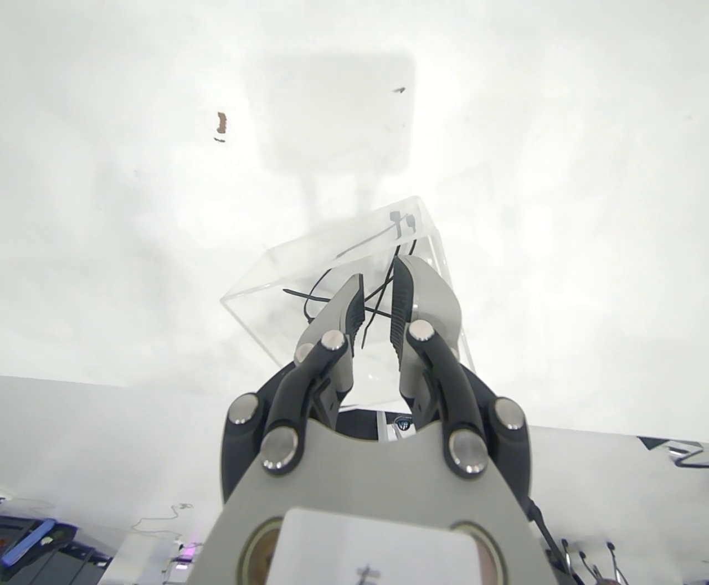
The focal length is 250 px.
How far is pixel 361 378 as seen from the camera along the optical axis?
0.201 meters

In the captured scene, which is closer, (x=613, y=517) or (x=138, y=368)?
(x=138, y=368)

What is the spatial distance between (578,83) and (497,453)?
5.18 inches

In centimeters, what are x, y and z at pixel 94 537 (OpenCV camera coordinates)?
(-394.5, 370.6, 337.5)

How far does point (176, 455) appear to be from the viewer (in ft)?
6.103

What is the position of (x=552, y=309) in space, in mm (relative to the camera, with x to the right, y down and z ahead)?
(112, 23, 156)

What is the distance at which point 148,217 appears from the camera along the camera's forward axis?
131mm

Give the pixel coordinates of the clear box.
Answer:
(250, 309)

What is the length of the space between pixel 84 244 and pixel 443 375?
0.205 meters

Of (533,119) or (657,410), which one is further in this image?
(657,410)

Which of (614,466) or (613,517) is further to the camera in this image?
(613,517)

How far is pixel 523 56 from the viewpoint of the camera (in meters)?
0.092

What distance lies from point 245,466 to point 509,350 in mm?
174

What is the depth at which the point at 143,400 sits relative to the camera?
1460mm

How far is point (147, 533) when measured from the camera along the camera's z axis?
10.064ft

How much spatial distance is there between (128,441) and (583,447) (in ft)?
9.993

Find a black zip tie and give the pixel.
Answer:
[372,318]

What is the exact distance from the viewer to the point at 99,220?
0.133 m

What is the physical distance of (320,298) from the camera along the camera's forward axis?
0.153 metres
